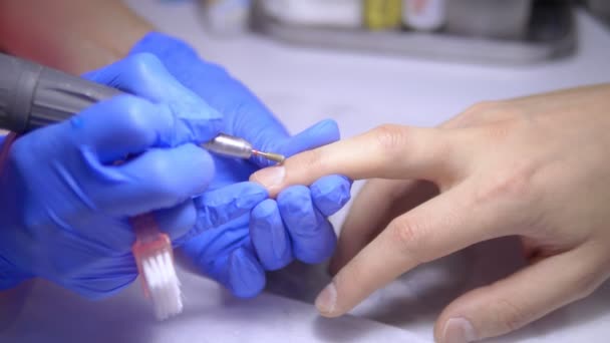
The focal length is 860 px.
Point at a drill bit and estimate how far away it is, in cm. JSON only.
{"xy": [238, 148], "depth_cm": 33.2}
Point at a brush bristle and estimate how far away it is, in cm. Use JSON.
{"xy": [163, 285], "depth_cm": 30.8}
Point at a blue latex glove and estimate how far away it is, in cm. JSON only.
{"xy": [269, 218], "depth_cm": 33.0}
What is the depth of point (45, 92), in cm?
30.5
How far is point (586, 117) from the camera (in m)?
0.356
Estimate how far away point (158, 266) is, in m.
0.306
